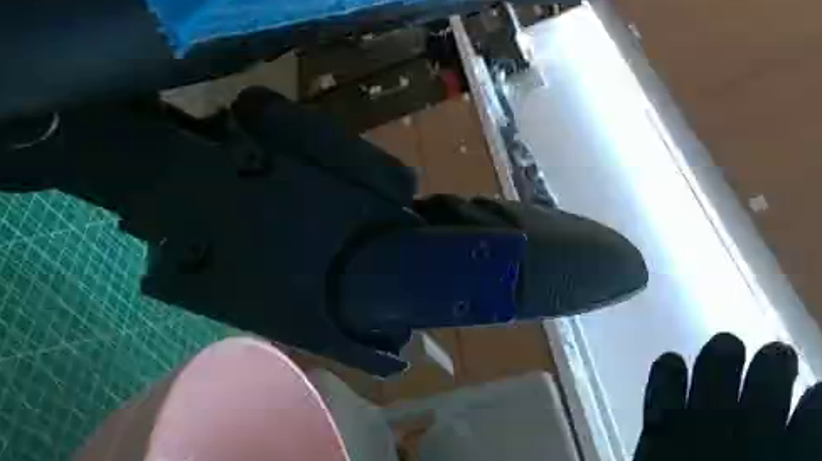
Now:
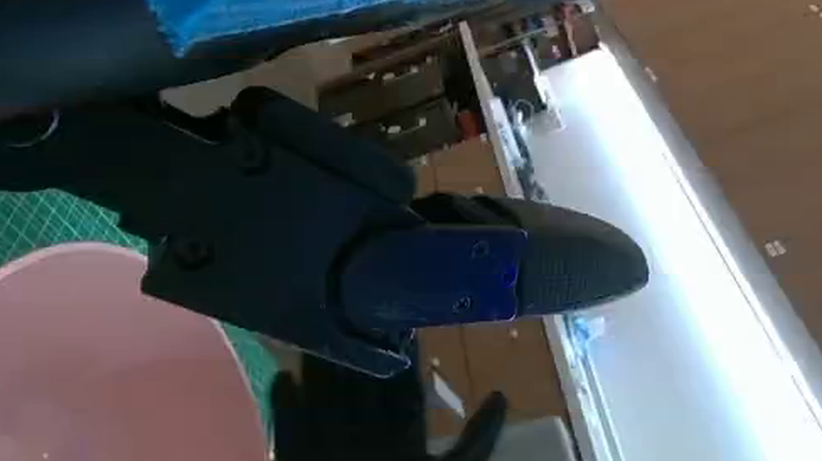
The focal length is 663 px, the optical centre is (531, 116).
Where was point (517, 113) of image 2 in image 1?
[500, 72]
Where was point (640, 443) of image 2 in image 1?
[627, 394]
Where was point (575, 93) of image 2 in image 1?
[557, 50]
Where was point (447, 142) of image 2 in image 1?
[429, 101]
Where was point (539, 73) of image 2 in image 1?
[521, 30]
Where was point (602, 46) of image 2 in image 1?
[584, 3]
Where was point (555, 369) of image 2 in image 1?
[542, 325]
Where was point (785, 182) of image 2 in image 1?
[768, 138]
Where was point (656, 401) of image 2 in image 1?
[641, 353]
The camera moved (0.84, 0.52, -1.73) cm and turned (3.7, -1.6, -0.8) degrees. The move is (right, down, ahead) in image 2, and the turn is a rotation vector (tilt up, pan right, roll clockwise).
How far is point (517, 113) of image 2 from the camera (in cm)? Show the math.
Same point in image 1: (500, 72)
Lens distortion: small
Corrected for the turn = (500, 72) rotated by (-3.7, 1.6, 0.8) degrees = (519, 115)
Shift in x = 519 - 517 = 2 px, too small to triangulate
Estimated depth ≈ 351.4 cm
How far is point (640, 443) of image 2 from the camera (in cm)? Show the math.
Same point in image 1: (627, 394)
Lens distortion: small
Corrected for the turn = (627, 394) rotated by (-3.7, 1.6, 0.8) degrees = (645, 449)
Shift in y = 449 - 443 = 6 px, too small to triangulate
Estimated depth ≈ 205.1 cm
